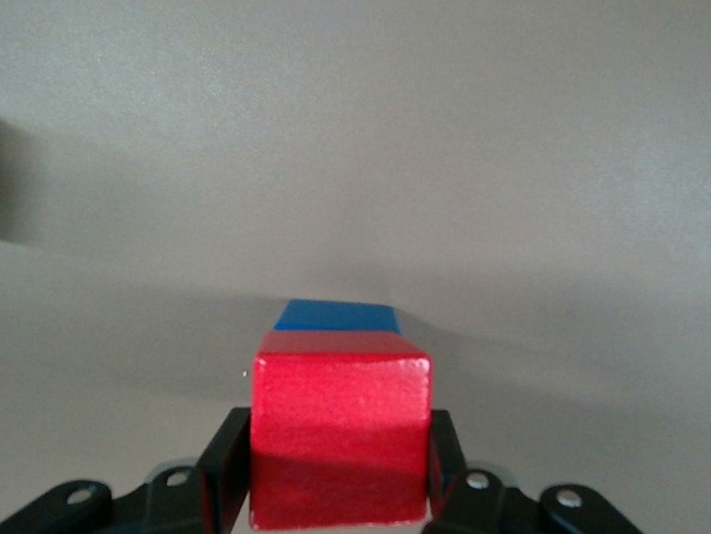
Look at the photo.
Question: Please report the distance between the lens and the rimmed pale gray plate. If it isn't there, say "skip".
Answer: skip

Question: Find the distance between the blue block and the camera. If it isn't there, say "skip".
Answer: around 209 millimetres

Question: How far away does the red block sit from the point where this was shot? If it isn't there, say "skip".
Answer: around 141 millimetres

